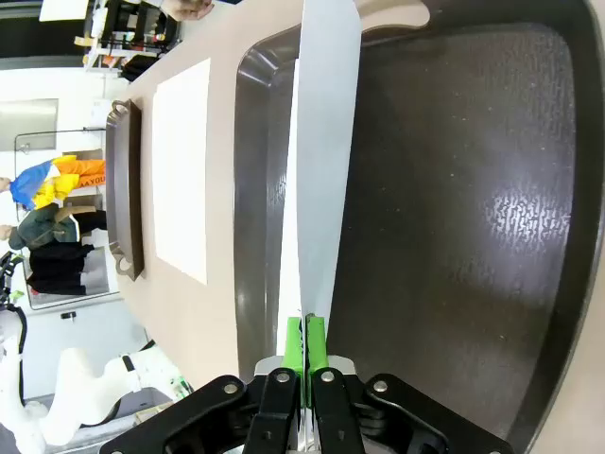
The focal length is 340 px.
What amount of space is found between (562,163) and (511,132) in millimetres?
32

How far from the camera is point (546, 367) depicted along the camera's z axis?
142mm

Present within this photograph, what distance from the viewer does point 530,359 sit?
5.89 inches

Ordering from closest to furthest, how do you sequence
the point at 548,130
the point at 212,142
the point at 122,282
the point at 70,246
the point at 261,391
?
1. the point at 261,391
2. the point at 548,130
3. the point at 212,142
4. the point at 122,282
5. the point at 70,246

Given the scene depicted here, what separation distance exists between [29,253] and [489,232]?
4.340 meters

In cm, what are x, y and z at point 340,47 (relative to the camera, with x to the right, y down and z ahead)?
(1.5, -8.0, 12.9)

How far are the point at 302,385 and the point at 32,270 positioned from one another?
436.9 cm

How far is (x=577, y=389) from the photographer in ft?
0.376

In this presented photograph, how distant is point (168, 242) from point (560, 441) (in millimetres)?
568

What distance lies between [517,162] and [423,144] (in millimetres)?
60

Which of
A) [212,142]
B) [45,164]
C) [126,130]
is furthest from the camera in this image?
[45,164]

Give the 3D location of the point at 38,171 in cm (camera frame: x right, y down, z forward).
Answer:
(-269.0, -66.5, 265.2)

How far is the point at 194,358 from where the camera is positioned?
537 mm

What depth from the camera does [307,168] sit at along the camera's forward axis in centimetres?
13.1

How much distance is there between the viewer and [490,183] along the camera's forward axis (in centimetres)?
16.5

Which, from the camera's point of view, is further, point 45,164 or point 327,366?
point 45,164

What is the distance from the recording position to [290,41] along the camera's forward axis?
242mm

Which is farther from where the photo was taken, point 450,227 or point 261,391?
point 450,227

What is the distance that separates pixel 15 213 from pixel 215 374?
13.476ft

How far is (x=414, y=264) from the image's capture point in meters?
0.208

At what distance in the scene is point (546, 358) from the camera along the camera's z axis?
0.467 feet

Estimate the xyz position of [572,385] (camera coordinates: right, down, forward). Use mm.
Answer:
(130, 72, 117)

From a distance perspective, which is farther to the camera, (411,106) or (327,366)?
(411,106)
